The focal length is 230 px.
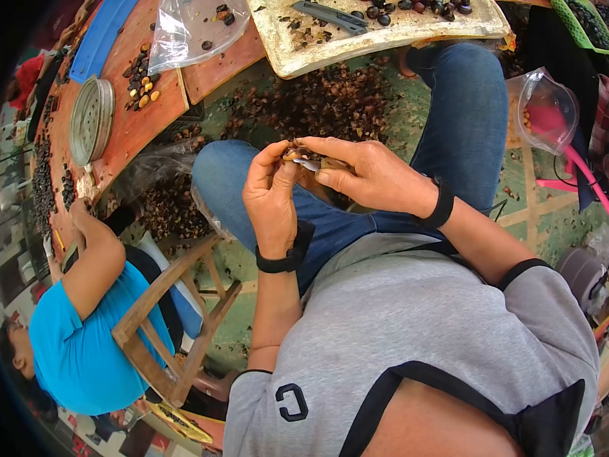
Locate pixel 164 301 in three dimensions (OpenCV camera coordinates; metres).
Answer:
(-0.397, 0.196, 0.544)

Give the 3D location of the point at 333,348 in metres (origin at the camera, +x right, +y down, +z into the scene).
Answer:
(0.025, 0.113, 0.199)

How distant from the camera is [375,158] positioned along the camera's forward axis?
0.216 metres

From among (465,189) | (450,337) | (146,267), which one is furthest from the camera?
(146,267)

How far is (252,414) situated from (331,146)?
292 millimetres

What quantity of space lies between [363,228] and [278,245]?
0.571 ft

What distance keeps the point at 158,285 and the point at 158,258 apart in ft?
0.459

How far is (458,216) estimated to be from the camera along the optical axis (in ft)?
0.721

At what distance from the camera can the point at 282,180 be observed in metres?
0.268

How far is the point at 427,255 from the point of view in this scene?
0.957ft

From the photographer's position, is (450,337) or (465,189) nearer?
(450,337)

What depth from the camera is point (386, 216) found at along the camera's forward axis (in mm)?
404

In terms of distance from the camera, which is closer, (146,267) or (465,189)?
(465,189)

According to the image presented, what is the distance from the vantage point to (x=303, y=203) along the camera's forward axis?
1.399 ft

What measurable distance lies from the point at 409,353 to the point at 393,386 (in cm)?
3.3

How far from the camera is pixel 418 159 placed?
1.116 ft

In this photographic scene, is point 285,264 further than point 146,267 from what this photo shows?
No

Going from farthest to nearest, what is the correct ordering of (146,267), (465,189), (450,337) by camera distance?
(146,267)
(465,189)
(450,337)

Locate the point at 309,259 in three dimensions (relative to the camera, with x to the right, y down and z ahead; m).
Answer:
(0.009, 0.055, 0.412)

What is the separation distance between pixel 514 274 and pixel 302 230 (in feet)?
1.022

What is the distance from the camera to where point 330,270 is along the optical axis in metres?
0.361

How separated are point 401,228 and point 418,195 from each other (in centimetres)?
15.1

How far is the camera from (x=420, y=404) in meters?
0.133
